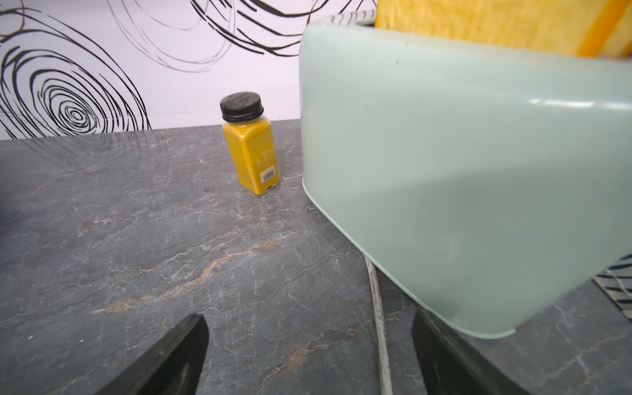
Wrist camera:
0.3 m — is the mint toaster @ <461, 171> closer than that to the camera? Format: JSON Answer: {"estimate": true}
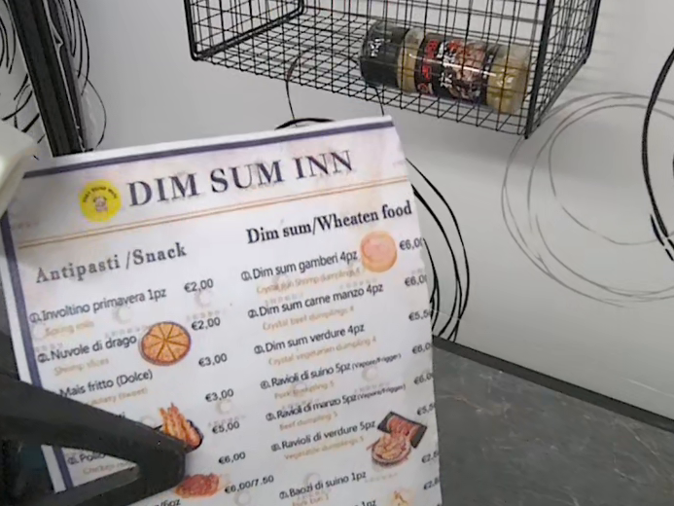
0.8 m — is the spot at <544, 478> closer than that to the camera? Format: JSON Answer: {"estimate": true}
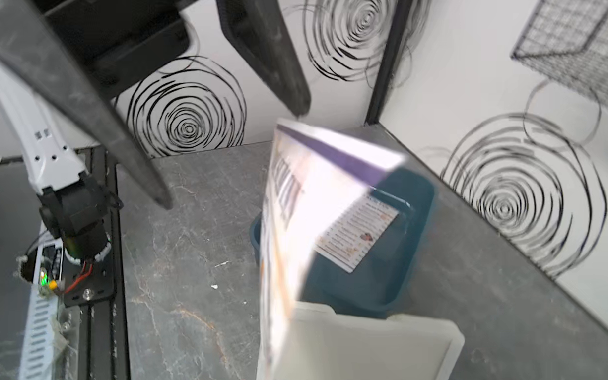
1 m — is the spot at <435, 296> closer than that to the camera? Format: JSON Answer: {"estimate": true}
